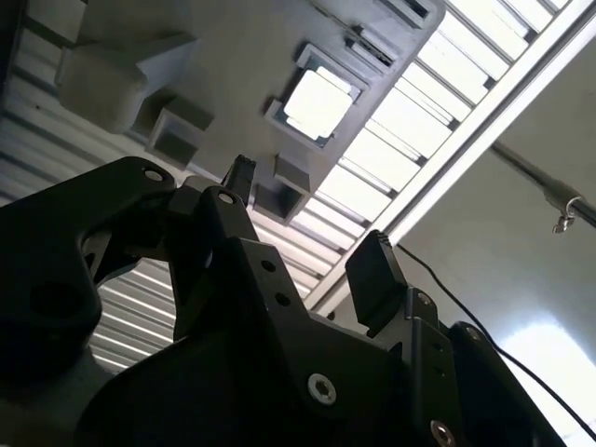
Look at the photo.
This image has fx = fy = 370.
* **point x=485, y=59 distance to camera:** 285 millimetres
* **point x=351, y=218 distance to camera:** 362 millimetres
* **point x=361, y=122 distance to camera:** 302 millimetres
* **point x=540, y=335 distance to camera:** 1689 millimetres
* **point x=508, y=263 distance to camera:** 1459 millimetres
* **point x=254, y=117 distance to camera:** 298 millimetres
